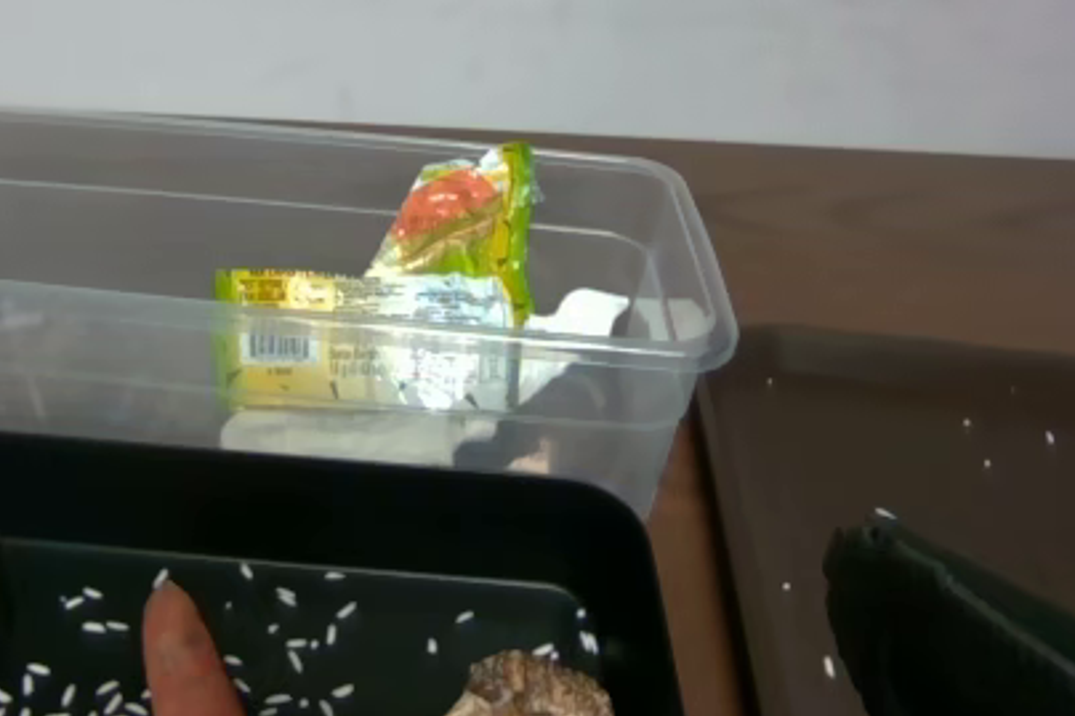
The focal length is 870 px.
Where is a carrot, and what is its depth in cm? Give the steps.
Location: (179, 648)
Endpoints: (150, 683), (217, 657)
Size in the image = √((217 - 150)² + (683 - 657)²) = 72 px
Physical size ≈ 1.9 cm
Depth = focal length × physical size / size in the image = 870 × 1.9 / 72 = 23.0 cm
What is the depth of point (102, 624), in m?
0.265
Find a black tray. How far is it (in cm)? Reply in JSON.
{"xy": [445, 541], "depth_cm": 28.4}
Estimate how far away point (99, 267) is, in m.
0.397
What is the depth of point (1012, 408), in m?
0.383
